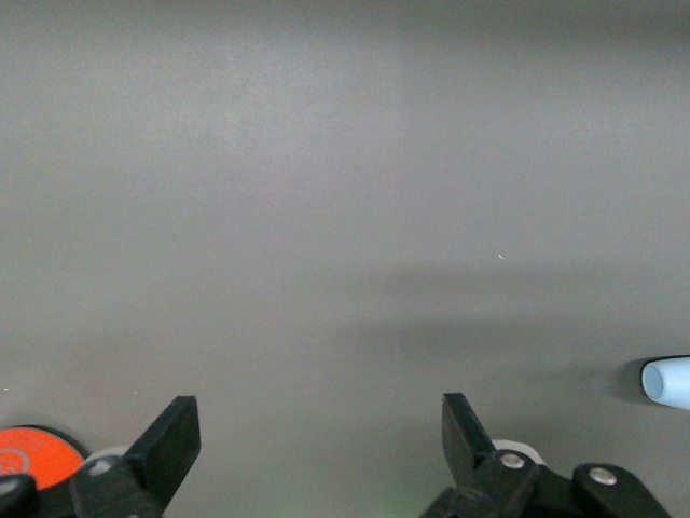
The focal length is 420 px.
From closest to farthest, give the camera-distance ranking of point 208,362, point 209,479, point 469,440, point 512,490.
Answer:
point 512,490
point 469,440
point 208,362
point 209,479

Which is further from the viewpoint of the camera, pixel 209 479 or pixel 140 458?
pixel 209 479

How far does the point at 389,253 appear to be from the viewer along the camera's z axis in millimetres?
555

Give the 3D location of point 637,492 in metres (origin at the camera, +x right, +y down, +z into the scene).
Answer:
(0.064, 0.051, 0.092)

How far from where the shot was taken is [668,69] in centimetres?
51.0

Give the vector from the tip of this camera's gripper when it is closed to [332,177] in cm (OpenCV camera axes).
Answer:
(-1.0, -17.2, 37.1)

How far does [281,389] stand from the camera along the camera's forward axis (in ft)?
1.953

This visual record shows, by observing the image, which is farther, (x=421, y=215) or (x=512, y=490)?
(x=421, y=215)

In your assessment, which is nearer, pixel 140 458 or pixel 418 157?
pixel 140 458

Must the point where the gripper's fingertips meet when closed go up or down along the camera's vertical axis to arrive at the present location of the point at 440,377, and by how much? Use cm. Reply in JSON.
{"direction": "down", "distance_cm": 9.9}

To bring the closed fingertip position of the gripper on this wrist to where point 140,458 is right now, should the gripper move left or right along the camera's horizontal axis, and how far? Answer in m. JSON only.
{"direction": "left", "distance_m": 0.047}

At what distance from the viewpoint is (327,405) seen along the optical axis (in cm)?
60.1

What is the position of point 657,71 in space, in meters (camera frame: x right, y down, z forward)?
(0.380, -0.236, 0.510)

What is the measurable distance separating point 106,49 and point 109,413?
1.613 ft

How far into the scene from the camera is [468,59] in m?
0.507

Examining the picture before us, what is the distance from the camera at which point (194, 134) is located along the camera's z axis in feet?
1.716

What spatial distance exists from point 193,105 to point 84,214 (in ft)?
0.669

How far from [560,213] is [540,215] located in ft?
0.084

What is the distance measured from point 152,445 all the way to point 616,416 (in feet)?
2.249

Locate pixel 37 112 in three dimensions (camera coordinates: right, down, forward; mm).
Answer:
(-388, -188, 517)

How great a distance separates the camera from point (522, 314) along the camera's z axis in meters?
0.574

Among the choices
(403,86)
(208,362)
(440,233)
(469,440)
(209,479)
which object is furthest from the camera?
(209,479)

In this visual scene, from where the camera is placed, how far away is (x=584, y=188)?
539 mm

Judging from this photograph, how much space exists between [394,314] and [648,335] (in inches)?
14.22

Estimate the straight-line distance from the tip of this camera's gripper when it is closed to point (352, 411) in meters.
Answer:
0.465

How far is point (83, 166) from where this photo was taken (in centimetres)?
53.1

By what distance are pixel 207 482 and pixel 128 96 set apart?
21.80 inches
